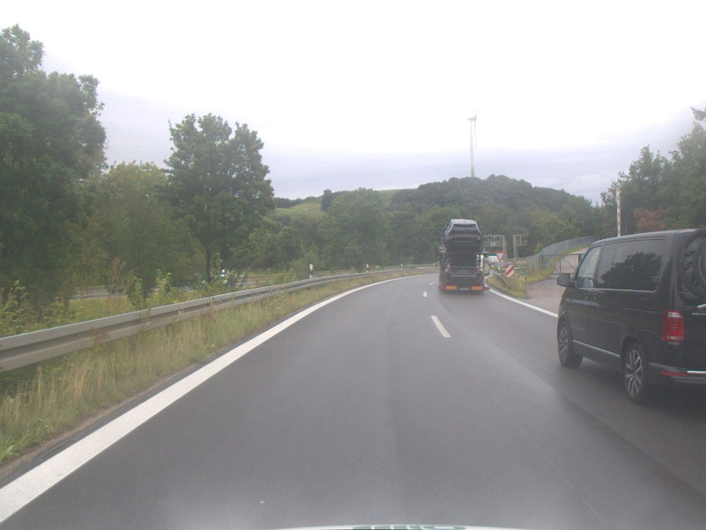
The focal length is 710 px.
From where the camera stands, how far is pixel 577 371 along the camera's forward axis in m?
10.4

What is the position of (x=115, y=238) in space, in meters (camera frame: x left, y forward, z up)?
(21.43, 64.99, 2.26)

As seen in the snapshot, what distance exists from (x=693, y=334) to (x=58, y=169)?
27.5m

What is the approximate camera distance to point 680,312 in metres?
6.55

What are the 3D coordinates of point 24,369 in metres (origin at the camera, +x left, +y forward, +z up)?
(3.33, 7.34, -1.02)

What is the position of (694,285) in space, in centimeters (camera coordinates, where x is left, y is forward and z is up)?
(-311, 641, -17)

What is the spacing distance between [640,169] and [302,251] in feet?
193

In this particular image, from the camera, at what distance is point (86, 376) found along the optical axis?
732 cm

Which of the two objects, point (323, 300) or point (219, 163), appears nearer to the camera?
point (323, 300)

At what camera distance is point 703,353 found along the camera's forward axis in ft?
21.5

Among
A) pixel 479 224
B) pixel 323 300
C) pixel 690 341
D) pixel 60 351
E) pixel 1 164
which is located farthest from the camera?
pixel 479 224

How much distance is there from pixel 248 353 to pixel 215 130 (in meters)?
26.3

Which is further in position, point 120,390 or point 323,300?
point 323,300

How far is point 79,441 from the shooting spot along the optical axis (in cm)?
601

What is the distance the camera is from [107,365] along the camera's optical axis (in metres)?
8.56

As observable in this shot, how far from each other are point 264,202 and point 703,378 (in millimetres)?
34090

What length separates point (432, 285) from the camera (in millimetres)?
35453

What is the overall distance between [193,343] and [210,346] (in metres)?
0.29

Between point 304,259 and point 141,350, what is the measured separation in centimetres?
2331

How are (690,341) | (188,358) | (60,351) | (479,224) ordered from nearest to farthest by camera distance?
(690,341), (60,351), (188,358), (479,224)

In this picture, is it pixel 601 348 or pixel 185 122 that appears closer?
pixel 601 348

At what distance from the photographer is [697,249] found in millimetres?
6274

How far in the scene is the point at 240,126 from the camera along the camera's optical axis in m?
37.2
